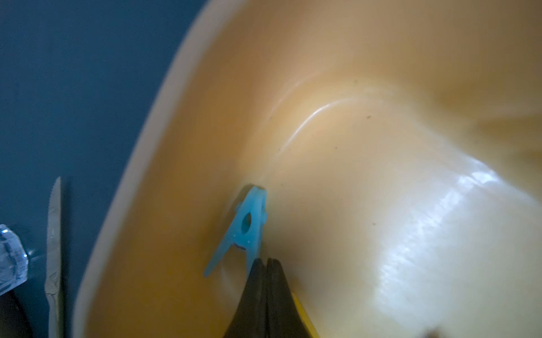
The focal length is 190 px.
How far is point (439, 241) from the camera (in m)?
0.076
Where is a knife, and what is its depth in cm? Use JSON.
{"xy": [53, 295], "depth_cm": 17.5}
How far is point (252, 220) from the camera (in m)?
0.093
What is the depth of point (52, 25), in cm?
13.0
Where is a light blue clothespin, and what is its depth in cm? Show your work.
Location: (243, 234)
Edges: (227, 229), (260, 245)
Apparent span = sqrt((260 - 227)^2 + (245 - 229)^2) = 37 px
Physical span: about 1.8 cm
Depth = focal length * physical span / apparent span = 190 * 1.8 / 37 = 9.2 cm
